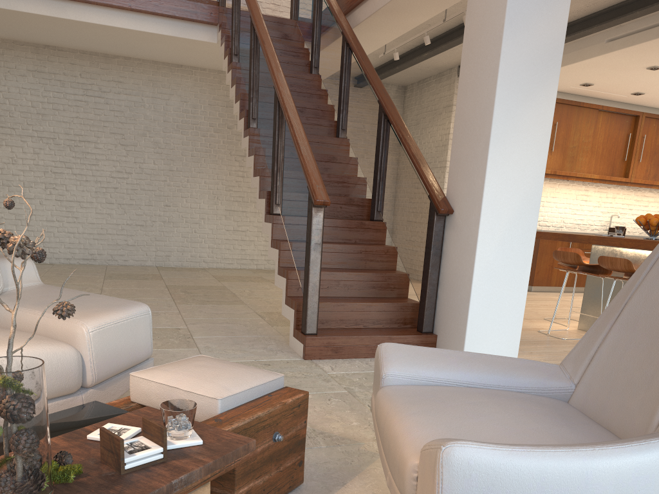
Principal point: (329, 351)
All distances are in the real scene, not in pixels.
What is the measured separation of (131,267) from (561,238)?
584cm

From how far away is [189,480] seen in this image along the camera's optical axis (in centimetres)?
126

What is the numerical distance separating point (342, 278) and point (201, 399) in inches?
104

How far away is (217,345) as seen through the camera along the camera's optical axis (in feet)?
13.1

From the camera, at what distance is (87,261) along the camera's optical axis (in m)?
8.19

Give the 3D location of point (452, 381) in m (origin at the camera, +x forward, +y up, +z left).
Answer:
(1.94, -0.10, -0.43)

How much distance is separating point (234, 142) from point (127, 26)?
2290 millimetres

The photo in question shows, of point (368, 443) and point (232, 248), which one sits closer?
point (368, 443)

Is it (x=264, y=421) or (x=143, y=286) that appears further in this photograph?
(x=143, y=286)

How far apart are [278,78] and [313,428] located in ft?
10.0

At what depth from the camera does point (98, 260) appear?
8236 mm

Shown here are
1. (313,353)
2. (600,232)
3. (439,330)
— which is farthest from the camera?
(600,232)

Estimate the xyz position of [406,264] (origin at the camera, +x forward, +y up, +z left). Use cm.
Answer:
(436, 68, -60)

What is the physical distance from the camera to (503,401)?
5.81ft

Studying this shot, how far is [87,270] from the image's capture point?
7.57 meters

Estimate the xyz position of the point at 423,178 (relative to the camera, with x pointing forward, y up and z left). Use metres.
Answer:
(4.00, 1.23, -0.67)

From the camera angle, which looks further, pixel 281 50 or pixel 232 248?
pixel 232 248

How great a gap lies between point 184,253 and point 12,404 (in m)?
7.96

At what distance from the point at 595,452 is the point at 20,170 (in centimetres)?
844

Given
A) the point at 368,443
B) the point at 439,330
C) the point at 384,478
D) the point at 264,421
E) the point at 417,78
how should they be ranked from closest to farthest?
the point at 264,421
the point at 384,478
the point at 368,443
the point at 439,330
the point at 417,78

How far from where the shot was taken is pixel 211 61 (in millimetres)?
7659

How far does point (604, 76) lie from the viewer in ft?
22.8

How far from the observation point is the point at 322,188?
3.58 m
